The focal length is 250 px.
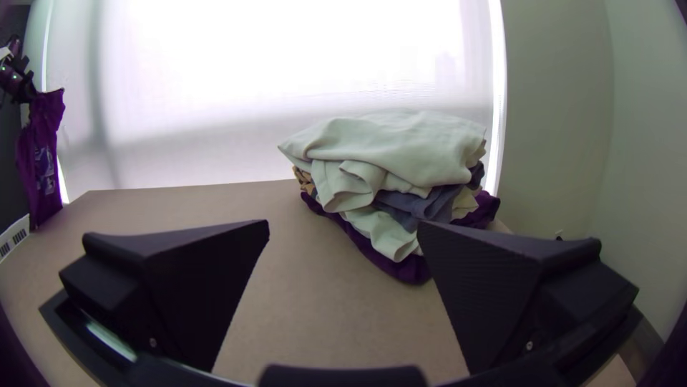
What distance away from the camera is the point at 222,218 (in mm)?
389

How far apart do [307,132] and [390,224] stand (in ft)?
0.70

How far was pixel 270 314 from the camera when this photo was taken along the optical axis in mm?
207

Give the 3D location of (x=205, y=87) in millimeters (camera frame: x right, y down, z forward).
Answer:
(-375, -206, 564)

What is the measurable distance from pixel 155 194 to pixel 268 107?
1.284ft

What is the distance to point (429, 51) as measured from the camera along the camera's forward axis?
584 mm

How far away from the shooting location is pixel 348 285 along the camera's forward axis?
24.6 cm

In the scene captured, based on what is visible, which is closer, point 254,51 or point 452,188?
point 452,188

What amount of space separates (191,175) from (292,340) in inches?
24.66

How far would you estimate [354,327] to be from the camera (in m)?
0.19

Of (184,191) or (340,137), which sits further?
(184,191)

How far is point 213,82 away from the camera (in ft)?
1.84

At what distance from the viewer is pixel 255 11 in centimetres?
51.1

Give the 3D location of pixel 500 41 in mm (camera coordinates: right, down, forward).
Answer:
(470, -370, 561)

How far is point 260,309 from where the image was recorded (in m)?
0.21

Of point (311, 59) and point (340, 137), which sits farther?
point (311, 59)

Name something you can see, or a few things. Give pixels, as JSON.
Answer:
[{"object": "purple t-shirt", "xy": [39, 158]}]

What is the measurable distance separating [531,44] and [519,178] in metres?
0.43
